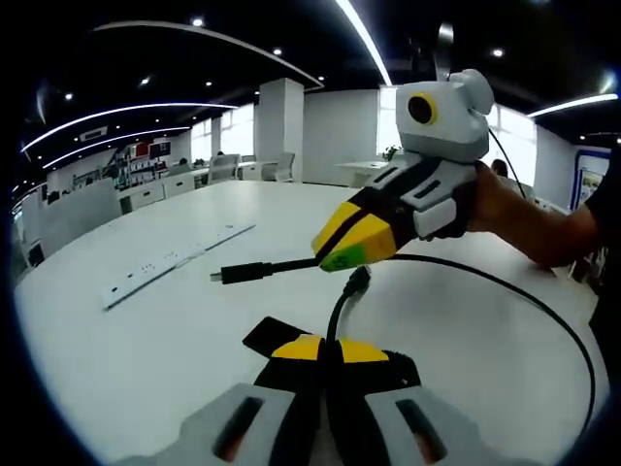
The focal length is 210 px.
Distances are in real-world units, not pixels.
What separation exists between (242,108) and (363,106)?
11.503ft

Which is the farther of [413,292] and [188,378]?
[413,292]

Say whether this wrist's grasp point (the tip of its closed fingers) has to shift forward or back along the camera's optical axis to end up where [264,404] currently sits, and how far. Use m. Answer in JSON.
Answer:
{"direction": "back", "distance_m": 0.077}

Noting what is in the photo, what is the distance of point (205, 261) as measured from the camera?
0.24m

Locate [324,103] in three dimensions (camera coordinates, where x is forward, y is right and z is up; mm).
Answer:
(4467, 15, 3509)

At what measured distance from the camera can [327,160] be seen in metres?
4.99

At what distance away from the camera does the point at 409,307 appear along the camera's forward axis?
6.75 inches

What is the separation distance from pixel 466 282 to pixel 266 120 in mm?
4562

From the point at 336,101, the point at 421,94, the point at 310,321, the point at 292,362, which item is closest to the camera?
the point at 292,362

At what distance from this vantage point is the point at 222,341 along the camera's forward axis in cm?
13.0

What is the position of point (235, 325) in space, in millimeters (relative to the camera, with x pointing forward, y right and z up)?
(147, -74, -72)

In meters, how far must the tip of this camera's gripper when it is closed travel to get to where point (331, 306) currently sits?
0.05

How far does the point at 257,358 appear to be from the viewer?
121 mm

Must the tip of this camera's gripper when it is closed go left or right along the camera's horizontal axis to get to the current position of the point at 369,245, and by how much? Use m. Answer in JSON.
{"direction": "right", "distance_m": 0.031}

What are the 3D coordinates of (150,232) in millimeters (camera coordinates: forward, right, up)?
(320, -371, 13)

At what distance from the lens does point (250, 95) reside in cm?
428.8

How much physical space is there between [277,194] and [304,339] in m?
0.54

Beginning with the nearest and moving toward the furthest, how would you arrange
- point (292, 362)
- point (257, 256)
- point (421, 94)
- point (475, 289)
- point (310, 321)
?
1. point (292, 362)
2. point (421, 94)
3. point (310, 321)
4. point (475, 289)
5. point (257, 256)

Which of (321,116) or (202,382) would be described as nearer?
(202,382)

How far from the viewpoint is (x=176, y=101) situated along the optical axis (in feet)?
9.89

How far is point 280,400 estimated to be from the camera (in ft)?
0.16

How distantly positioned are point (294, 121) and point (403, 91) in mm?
4498

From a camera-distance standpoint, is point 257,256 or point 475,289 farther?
point 257,256

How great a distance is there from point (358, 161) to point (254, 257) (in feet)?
16.13

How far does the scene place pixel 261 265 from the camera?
0.381 feet

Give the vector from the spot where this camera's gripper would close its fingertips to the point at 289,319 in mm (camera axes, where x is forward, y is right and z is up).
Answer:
(35, -26, -17)

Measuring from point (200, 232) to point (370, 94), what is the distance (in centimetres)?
518.9
